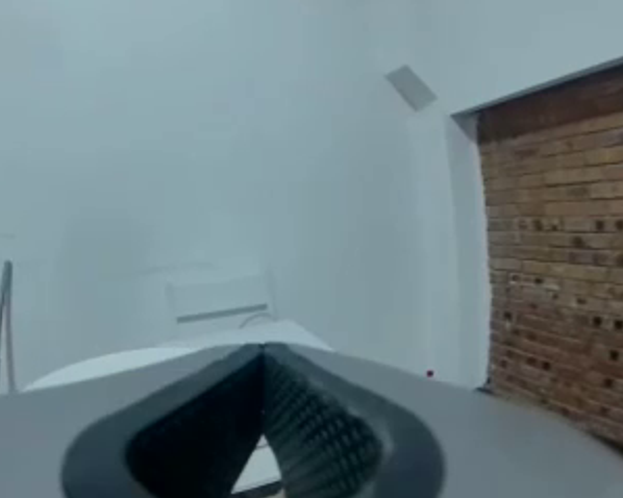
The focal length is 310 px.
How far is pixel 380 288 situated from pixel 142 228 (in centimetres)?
95.1

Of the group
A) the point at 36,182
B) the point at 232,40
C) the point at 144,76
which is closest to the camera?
the point at 36,182

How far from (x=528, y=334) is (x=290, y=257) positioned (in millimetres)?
1048

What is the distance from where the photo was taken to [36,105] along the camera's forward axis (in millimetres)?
703

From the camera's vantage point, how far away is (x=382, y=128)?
129.4 centimetres

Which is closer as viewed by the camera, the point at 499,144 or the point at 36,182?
the point at 36,182

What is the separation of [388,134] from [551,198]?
2.325ft

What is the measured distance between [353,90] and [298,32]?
0.334 metres

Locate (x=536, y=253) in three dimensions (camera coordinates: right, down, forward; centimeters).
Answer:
(90.3, 4.7, 116.9)

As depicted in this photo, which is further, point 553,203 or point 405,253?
point 405,253

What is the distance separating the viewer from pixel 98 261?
0.858 meters

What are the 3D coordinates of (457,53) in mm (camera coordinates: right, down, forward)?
(646, -794, 1128)

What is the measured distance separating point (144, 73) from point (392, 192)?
108.3 centimetres

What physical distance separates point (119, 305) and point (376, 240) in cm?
98.4

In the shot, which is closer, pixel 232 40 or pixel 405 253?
pixel 232 40

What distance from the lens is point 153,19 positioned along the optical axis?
829mm

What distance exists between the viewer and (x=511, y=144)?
1.182 meters

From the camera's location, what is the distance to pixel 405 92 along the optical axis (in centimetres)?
131.1

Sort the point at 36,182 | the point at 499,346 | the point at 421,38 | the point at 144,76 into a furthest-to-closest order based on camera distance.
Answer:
the point at 499,346, the point at 421,38, the point at 144,76, the point at 36,182

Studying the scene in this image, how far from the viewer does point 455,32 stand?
3.629 ft

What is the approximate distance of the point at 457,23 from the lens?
1.083 metres

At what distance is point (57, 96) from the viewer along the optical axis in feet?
2.396

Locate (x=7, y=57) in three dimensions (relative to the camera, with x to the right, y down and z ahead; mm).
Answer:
(-995, -588, 623)
